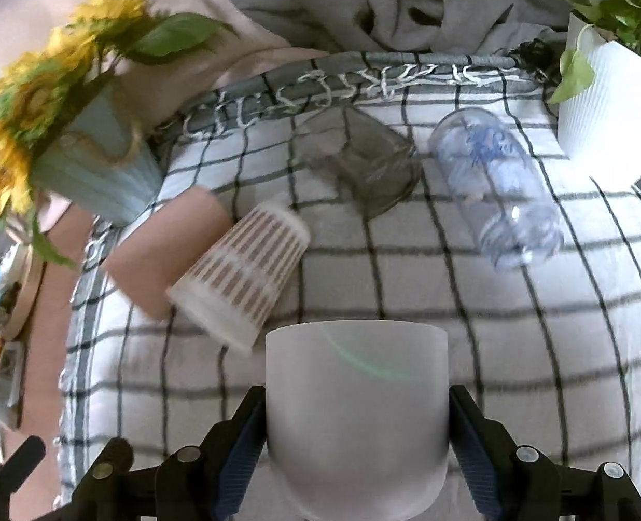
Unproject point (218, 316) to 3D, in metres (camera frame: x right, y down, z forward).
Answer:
(-0.060, 0.031, 0.178)

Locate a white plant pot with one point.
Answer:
(622, 112)

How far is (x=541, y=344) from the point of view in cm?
17.2

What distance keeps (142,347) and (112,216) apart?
0.182 metres

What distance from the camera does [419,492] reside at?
0.075 meters

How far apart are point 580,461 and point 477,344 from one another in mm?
115

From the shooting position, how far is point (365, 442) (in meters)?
0.078

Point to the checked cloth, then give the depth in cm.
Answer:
[586,377], 15.0 cm

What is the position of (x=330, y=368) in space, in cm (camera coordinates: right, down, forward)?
(0.3, 3.0, 8.7)

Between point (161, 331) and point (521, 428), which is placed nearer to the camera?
point (521, 428)

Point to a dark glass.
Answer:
[368,164]

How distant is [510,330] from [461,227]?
9.0 centimetres

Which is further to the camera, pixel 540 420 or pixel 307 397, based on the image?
pixel 540 420

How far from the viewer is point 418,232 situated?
0.240 m

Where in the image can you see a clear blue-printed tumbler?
(500, 190)

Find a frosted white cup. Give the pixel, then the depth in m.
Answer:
(356, 419), 0.080 m

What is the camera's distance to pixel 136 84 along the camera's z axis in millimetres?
311

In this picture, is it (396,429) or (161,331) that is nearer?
(396,429)

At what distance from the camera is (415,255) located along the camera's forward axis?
0.231m

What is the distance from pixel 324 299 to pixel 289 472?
5.93 inches

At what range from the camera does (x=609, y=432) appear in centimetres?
12.4

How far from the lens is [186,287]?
0.183m
